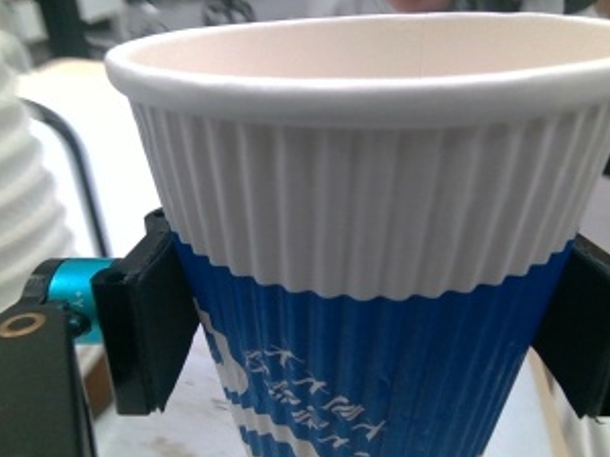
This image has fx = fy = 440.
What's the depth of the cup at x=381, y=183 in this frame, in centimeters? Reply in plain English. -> The camera sees the cup at x=381, y=183 at a depth of 5.2 centimeters.
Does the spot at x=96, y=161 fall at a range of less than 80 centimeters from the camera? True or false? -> True
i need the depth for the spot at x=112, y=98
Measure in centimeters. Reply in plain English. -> The spot at x=112, y=98 sits 51.3 centimeters from the camera.
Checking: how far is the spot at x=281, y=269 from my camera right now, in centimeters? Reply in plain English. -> In camera coordinates, the spot at x=281, y=269 has a depth of 6.3 centimeters.
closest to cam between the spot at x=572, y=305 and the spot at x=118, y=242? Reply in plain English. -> Weighing the spot at x=572, y=305 against the spot at x=118, y=242 for camera distance, the nearer is the spot at x=572, y=305.
